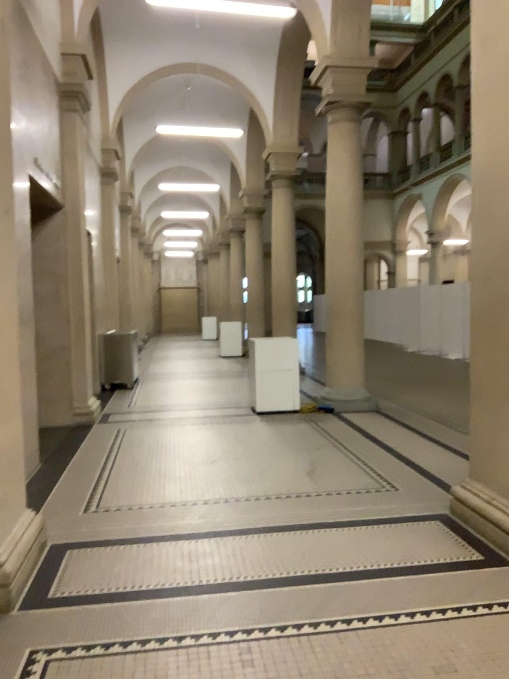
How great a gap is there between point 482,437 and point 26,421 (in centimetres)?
289

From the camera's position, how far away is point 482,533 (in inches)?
138

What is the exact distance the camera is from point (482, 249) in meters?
3.59

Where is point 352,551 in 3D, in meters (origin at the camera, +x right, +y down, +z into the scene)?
(0.57, 1.27, 3.37)

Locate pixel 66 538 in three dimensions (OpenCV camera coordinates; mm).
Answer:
(-1216, 1290, 3662)

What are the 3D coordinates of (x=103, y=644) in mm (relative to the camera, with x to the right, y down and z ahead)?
(-668, 1348, 2504)

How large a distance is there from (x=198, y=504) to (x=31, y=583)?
142 centimetres

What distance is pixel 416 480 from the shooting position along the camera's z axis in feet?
15.1

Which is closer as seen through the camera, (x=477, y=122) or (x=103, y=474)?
(x=477, y=122)

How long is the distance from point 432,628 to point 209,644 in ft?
3.32

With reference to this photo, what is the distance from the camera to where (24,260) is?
10.8ft

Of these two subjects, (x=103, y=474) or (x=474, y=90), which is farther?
(x=103, y=474)

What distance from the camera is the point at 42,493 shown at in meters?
4.46

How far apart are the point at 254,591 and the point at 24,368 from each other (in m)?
1.82

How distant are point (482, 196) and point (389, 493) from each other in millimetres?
2243

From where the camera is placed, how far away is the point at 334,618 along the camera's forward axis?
8.76 feet

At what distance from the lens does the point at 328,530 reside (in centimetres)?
369

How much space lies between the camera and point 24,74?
3641 millimetres

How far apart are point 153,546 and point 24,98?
9.67 feet

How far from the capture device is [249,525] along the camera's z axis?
3820mm
